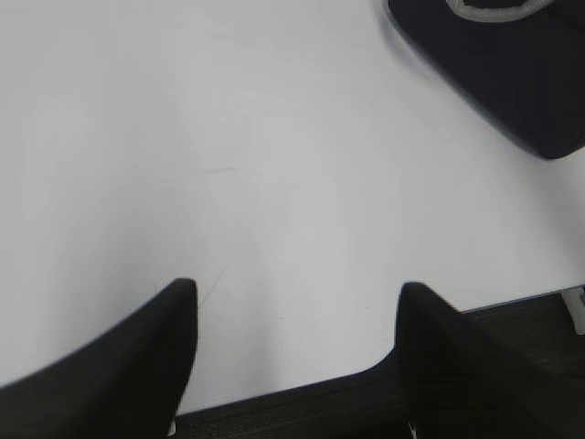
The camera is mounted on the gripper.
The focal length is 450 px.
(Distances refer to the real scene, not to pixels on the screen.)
1. From pixel (441, 251), how far is pixel (349, 338)?
10.4 cm
2. Checking: how far is pixel (222, 302) from my camera right now?
33.7 cm
3. how far away is pixel (386, 25) from the camera in this shot
46.9 cm
4. How far from the camera would you say pixel (205, 357) is?
31.9 cm
5. how far away is pixel (269, 343) from the camera in this shot
32.6 cm
